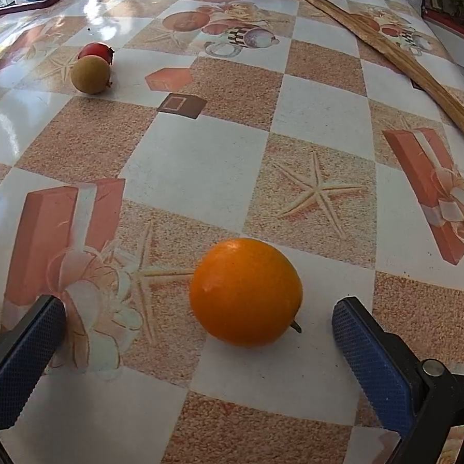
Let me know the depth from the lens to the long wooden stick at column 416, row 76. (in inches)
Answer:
7.8
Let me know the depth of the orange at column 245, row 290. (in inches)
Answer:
3.6
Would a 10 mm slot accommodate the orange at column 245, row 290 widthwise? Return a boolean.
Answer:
false
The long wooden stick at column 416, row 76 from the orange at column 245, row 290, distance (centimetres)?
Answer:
23.5
